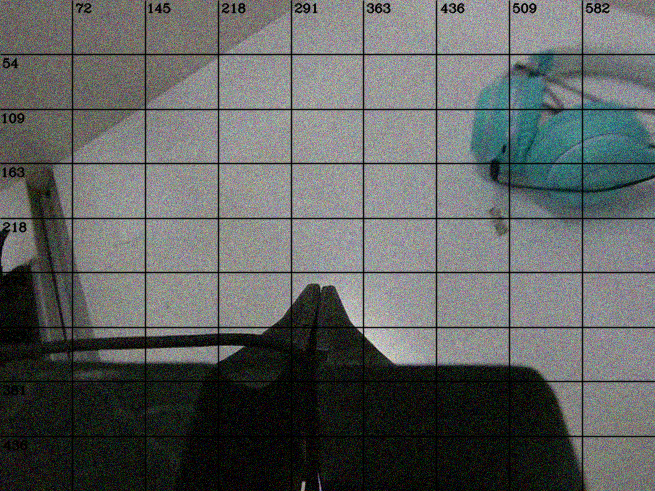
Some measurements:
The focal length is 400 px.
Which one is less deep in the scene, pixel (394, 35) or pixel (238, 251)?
Pixel (238, 251)

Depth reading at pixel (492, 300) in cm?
Roughly 32.4 centimeters

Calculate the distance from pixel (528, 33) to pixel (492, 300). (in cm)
Roughly 35.9 centimeters

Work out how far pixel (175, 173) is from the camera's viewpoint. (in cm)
Roughly 53.0 centimeters

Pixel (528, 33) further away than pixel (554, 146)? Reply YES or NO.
YES

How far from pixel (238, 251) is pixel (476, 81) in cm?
Roughly 33.4 centimeters

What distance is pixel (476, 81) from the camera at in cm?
Roughly 46.5 centimeters

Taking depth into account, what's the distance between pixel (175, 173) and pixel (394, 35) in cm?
Roughly 35.6 centimeters

